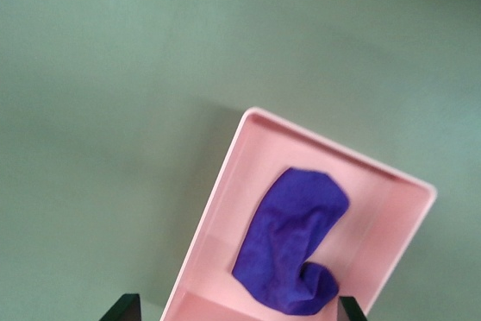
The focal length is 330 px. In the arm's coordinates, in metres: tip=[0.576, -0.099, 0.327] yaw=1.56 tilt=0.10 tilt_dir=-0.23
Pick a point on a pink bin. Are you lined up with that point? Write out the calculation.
Pink bin: pixel (212, 316)
Where the gripper would land: (260, 174)
Gap right in the image: about -0.075 m
Gap up in the image: about -0.216 m
Image right, in the arm's axes = (cos(yaw), sin(yaw)) = (cos(1.56), sin(1.56)) = (0.011, 1.000)
Image up, in the arm's axes = (-sin(yaw), cos(yaw)) = (-1.000, 0.011)
Move = gap right * image right + gap up * image up = -0.075 * (0.011, 1.000) + (-0.216) * (-1.000, 0.011) = (0.215, -0.077) m
New position = tip + move = (0.576, -0.099) + (0.215, -0.077) = (0.791, -0.176) m
Distance to move = sqrt(0.215^2 + (-0.077)^2) = 0.228 m
Lined up (within 0.02 m)? 0.228 >= 0.02, so no
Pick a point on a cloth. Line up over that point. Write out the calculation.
Cloth: pixel (303, 204)
Where the gripper would land: (260, 174)
Gap right in the image: about 0.063 m
Gap up in the image: about -0.043 m
Image right, in the arm's axes = (cos(yaw), sin(yaw)) = (cos(1.56), sin(1.56)) = (0.011, 1.000)
Image up, in the arm's axes = (-sin(yaw), cos(yaw)) = (-1.000, 0.011)
Move = gap right * image right + gap up * image up = 0.063 * (0.011, 1.000) + (-0.043) * (-1.000, 0.011) = (0.044, 0.063) m
New position = tip + move = (0.576, -0.099) + (0.044, 0.063) = (0.620, -0.036) m
Distance to move = sqrt(0.044^2 + 0.063^2) = 0.077 m
Lined up before the move (within 0.02 m)? 0.077 >= 0.02, so no
